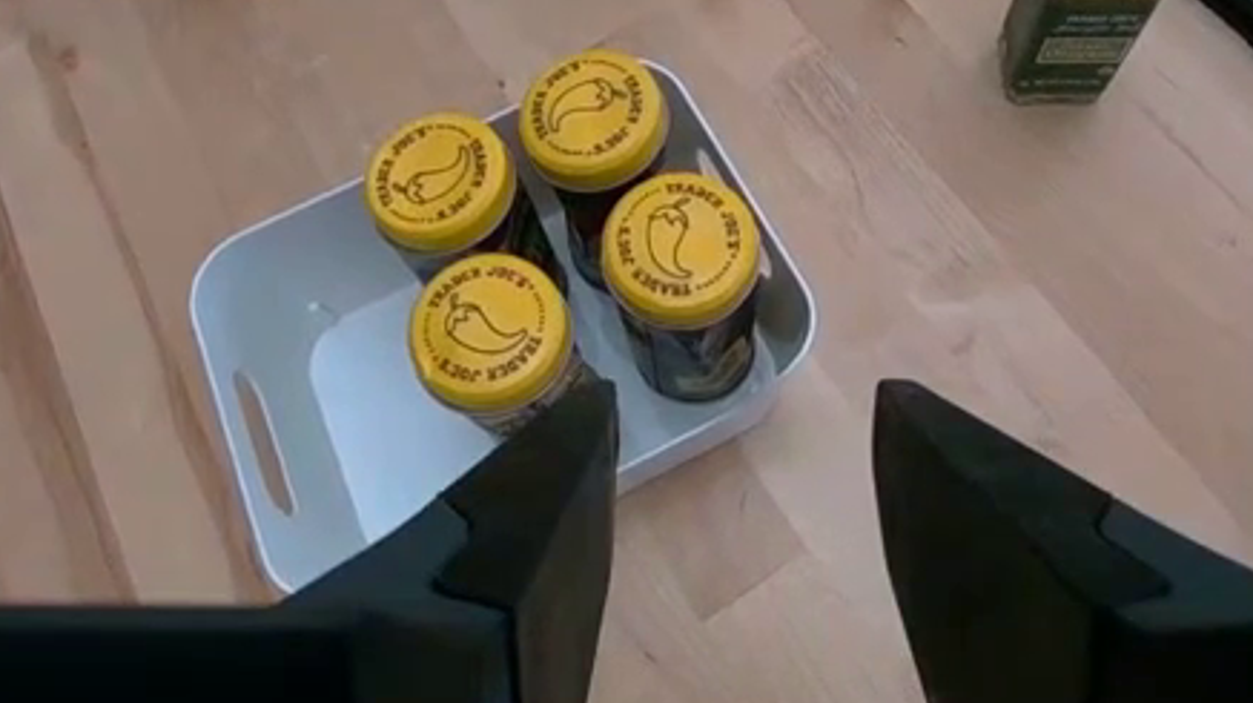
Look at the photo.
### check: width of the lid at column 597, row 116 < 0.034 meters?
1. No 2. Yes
1. No

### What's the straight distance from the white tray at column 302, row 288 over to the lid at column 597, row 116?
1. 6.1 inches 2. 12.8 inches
1. 6.1 inches

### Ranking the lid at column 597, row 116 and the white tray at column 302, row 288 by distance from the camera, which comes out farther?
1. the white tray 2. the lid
1. the white tray

